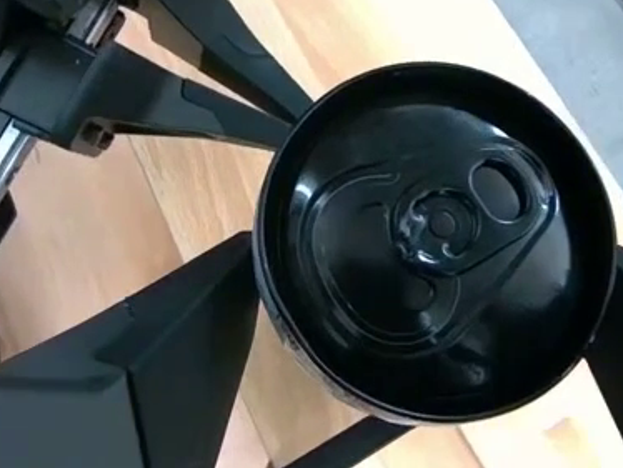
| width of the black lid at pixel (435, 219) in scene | 6 cm |
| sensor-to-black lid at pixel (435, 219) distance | 9 cm |
